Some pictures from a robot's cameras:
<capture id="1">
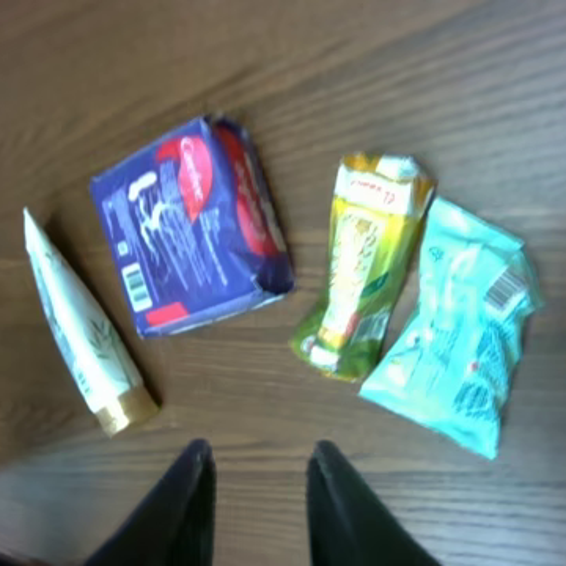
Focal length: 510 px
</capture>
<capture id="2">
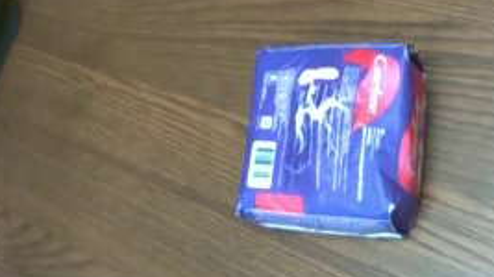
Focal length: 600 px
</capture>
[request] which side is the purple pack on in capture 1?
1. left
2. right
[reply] 1
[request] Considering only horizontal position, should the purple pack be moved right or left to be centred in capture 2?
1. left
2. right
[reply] 1
